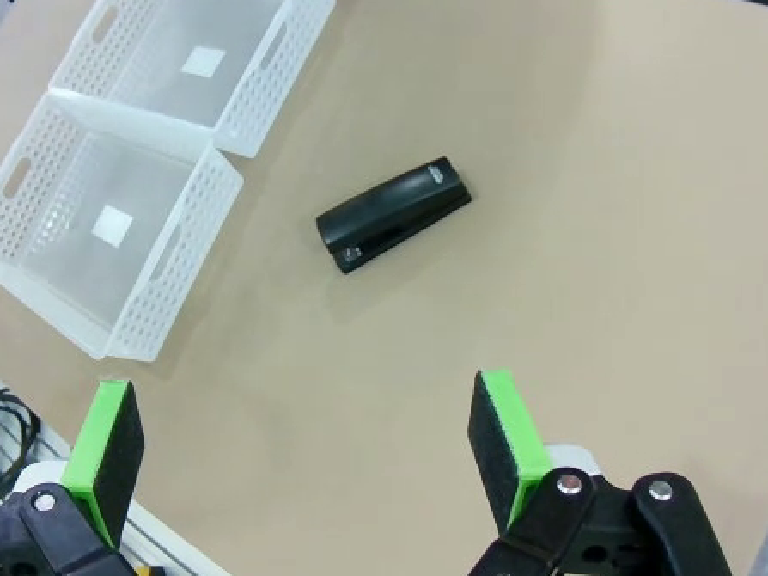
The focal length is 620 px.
Estimate the actual length of the stapler. Answer in cm.
Answer:
11.3 centimetres.
